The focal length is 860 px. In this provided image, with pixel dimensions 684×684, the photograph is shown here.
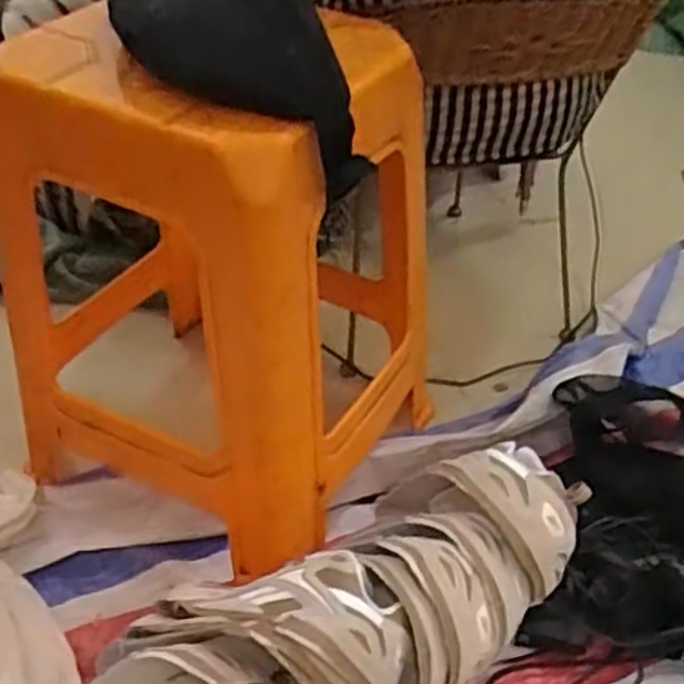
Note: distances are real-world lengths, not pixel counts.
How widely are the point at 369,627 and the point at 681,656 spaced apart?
1.187ft

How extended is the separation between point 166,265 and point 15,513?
394mm

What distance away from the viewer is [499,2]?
912mm

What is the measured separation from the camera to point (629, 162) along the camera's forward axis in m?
1.60

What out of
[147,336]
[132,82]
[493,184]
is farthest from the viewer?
[493,184]

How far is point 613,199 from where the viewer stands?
1.54 m

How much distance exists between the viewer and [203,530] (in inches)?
36.76

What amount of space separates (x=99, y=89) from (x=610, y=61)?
0.59 metres

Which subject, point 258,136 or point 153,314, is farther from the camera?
point 153,314

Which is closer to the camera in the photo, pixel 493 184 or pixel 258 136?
pixel 258 136

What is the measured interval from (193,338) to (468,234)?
0.53 m

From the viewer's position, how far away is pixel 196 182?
71.2cm

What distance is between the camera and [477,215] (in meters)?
1.51

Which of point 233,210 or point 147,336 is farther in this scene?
point 147,336

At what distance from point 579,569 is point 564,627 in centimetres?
6.8

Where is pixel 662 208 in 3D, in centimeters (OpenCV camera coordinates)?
(59.7, -24.4, 161.2)

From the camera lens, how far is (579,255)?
1338 millimetres

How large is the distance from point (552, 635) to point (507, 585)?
0.11 m

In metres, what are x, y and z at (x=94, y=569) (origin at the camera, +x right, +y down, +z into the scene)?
(-0.262, 0.242, 0.896)

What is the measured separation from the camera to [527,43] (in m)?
0.95

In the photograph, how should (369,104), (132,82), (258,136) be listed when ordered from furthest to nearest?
(369,104) > (132,82) > (258,136)

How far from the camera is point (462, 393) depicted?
1.17 m

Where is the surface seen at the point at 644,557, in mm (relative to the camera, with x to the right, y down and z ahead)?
(320, 226, 866)
